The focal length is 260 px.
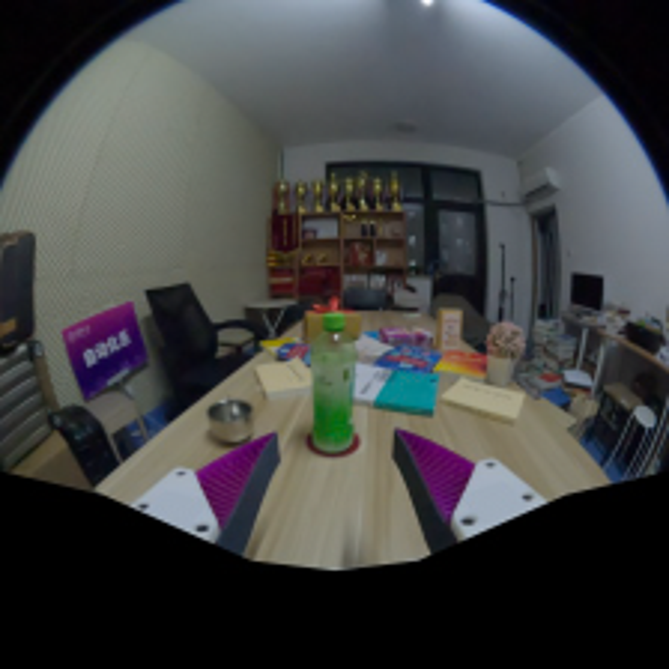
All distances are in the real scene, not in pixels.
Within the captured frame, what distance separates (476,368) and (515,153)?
4029 mm

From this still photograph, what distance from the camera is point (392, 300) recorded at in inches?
114.73

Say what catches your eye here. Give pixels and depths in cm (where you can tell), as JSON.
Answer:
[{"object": "wooden table", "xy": [330, 509], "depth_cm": 27.7}, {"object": "purple sign", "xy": [106, 347]}, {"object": "small grey bowl", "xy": [231, 419]}, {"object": "office chair", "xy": [198, 324], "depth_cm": 152.9}]

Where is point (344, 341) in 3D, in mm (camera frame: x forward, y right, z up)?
(355, 12, -12)

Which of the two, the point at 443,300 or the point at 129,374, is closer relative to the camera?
the point at 129,374

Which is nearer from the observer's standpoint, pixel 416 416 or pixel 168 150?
pixel 416 416

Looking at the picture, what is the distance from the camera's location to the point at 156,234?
4.631ft

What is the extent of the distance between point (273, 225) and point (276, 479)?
3.441m

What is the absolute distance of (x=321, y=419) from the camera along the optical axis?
0.372m

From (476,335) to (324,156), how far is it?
10.434ft

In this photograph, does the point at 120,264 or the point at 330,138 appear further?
the point at 330,138

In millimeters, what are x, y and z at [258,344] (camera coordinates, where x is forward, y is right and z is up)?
(1803, -554, -84)

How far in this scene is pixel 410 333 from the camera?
3.304 feet

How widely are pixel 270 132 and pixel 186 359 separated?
317.0cm

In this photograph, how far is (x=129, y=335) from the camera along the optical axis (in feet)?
4.037

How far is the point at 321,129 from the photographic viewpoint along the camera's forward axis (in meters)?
2.709

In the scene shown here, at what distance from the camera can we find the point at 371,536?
23.1 cm

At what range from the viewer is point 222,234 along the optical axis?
88.24 inches
